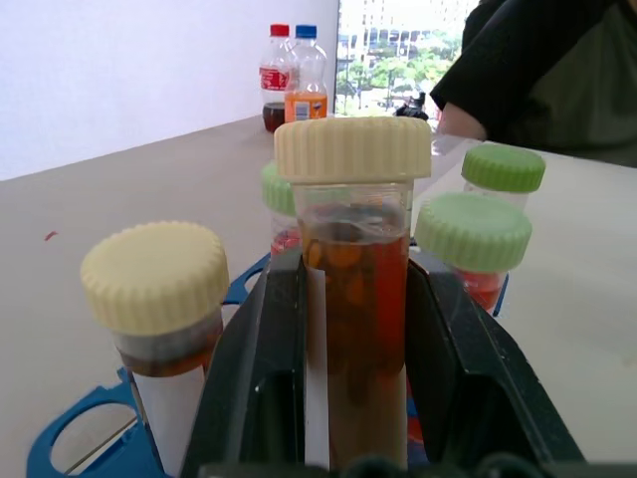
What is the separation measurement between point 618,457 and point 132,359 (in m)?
0.21

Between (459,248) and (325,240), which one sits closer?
(325,240)

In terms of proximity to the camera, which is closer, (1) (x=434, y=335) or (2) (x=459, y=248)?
(1) (x=434, y=335)

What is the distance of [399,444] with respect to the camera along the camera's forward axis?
0.309 ft

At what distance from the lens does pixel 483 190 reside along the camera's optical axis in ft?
0.58

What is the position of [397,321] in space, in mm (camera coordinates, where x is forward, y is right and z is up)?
(83, 17, -17)

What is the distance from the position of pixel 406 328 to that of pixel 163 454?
8.7cm

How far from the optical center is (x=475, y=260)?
12.0cm

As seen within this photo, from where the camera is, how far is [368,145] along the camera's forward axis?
72 mm

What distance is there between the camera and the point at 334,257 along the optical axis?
7.8 cm

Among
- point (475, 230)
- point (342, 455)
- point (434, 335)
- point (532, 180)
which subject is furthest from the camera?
point (532, 180)

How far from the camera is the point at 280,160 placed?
0.08 metres

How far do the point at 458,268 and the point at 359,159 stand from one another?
67 mm

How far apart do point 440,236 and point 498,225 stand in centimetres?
1.8

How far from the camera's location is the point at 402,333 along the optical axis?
8.5 cm

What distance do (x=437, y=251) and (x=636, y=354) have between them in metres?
0.20

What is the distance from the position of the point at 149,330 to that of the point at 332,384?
0.04m

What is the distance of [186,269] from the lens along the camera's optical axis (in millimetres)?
94

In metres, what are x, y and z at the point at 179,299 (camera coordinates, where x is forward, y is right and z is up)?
(0.090, -0.032, -0.014)

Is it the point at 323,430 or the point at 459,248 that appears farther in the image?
the point at 459,248

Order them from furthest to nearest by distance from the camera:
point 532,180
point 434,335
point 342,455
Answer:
1. point 532,180
2. point 342,455
3. point 434,335

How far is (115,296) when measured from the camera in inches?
3.43

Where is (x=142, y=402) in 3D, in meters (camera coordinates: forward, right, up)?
(0.110, -0.050, -0.046)
